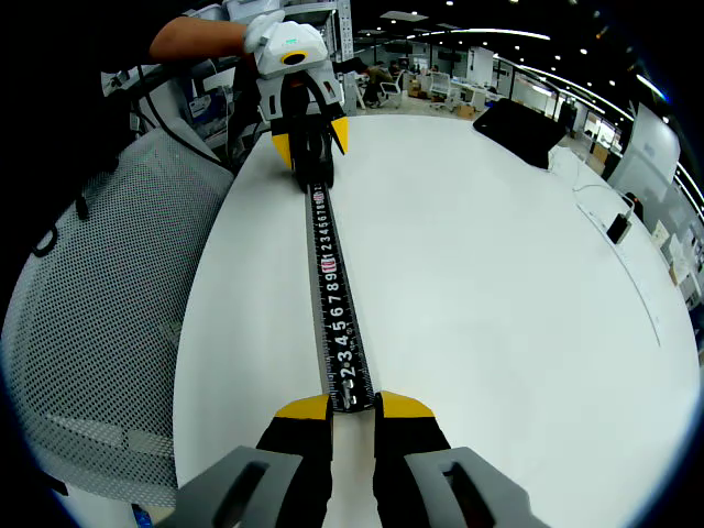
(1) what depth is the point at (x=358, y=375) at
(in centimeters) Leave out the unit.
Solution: 12.2
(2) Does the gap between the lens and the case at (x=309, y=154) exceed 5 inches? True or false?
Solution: True.
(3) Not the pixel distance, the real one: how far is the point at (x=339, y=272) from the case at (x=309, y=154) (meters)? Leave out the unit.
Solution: 0.153
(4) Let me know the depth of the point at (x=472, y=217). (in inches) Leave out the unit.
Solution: 8.7
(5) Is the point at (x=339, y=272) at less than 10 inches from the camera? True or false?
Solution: True.
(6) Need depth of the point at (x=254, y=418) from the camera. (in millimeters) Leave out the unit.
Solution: 118
